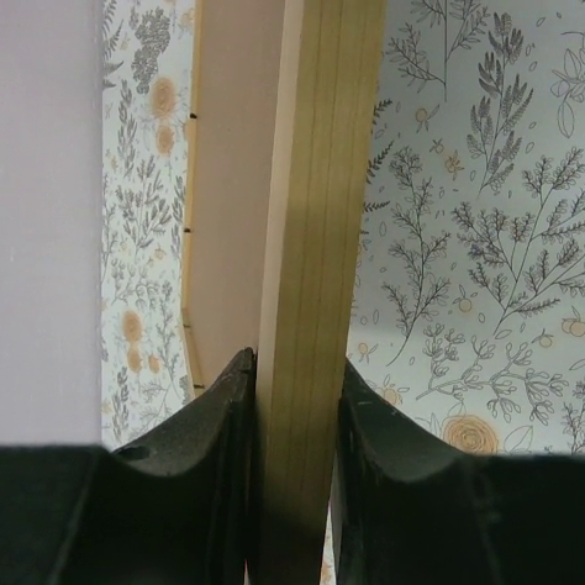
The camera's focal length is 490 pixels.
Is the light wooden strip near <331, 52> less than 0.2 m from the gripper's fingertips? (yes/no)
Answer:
Yes
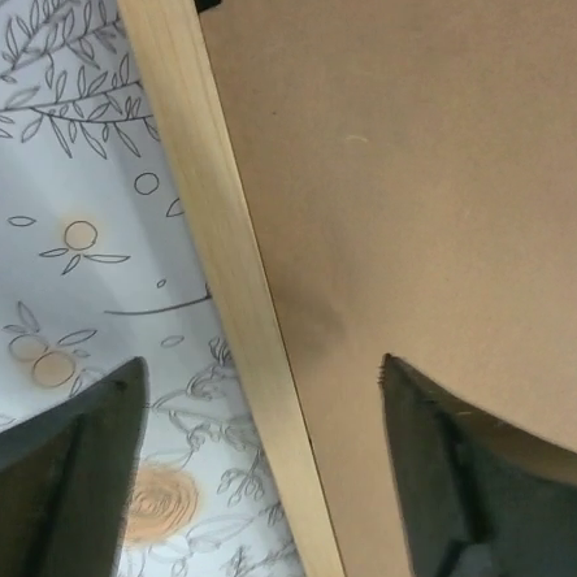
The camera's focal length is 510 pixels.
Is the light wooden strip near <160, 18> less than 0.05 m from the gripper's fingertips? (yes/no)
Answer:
No
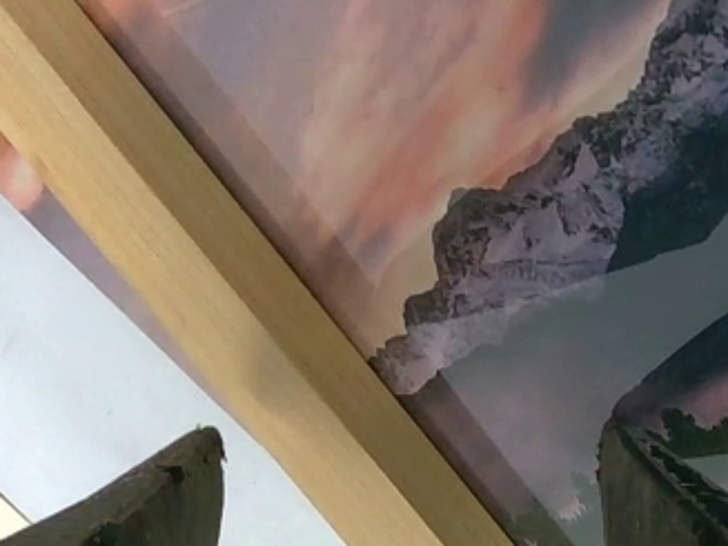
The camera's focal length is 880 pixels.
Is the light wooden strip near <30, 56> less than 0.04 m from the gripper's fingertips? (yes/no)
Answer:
No
